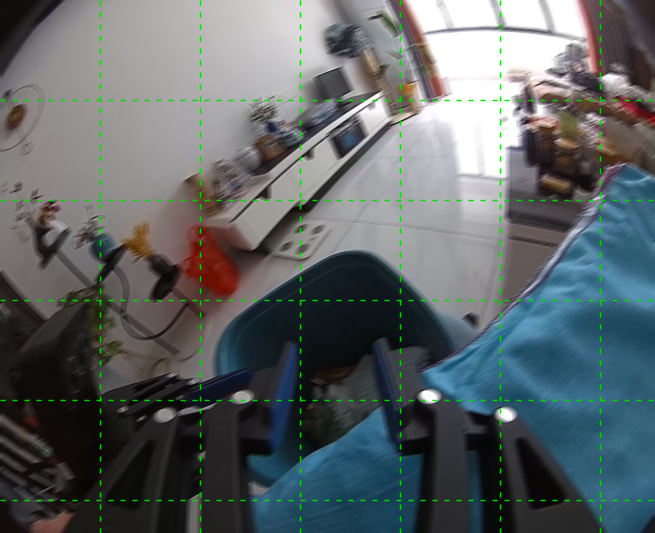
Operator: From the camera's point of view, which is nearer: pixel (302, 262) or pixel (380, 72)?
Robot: pixel (302, 262)
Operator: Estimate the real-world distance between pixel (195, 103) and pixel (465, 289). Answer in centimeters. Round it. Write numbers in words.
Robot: one hundred eighty-nine centimetres
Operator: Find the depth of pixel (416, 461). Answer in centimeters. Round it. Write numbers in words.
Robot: eight centimetres
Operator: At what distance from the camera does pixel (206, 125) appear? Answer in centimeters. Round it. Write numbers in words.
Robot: one hundred forty-three centimetres
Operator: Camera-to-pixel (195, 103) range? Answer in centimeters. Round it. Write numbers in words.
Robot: one hundred thirty-three centimetres
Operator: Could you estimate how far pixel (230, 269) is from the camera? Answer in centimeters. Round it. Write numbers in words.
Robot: one hundred fifty-six centimetres
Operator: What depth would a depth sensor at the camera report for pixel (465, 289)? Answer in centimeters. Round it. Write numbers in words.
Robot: ninety-two centimetres
